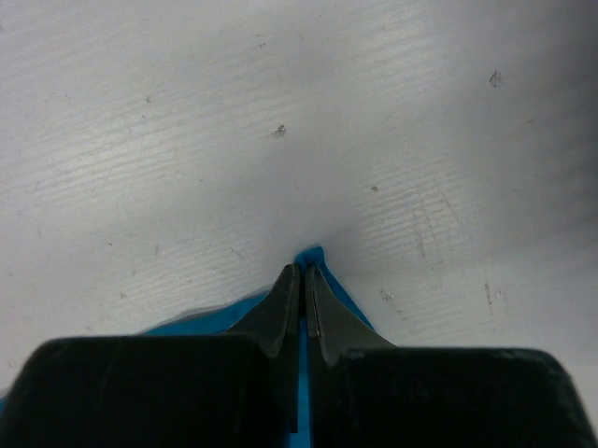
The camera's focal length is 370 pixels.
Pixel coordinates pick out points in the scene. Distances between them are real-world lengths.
[request] What distance separates the point at (224, 311) from the point at (577, 147)?
[reply] The point at (577, 147) lies at a distance from the point at (224, 311) of about 15.3 centimeters.
[request] Tell me how far into the scene the point at (574, 38) sits, measured from the camera.
[reply] The point at (574, 38) has a depth from the camera of 12.0 centimeters.
[request] Determine whether the point at (174, 91) is positioned farther from the camera than the point at (224, 311). (Y/N)
[reply] N
[request] How far off is the point at (16, 42) from the point at (215, 111)?
[reply] The straight-line distance between the point at (215, 111) and the point at (16, 42) is 7.0 centimeters.
[request] The point at (16, 42) — depth?
[reply] The depth of the point at (16, 42) is 12.4 centimeters.
